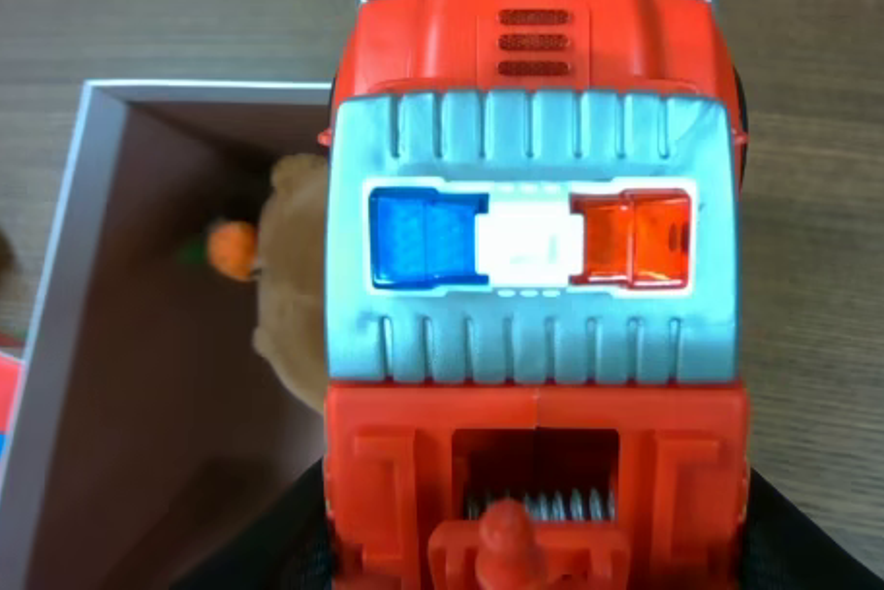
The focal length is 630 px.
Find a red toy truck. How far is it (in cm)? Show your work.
Location: (537, 132)
Endpoints: (326, 268), (737, 268)
Span in pixels = 737 − 326 = 411 px
Real span ≈ 4.4 cm
Distance from the camera = focal length × real span / span in pixels = 630 × 4.4 / 411 = 6.7 cm
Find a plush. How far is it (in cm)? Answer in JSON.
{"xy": [289, 338], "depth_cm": 18.6}
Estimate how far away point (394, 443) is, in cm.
6.6
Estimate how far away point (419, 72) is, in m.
0.07
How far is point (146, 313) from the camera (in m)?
0.21
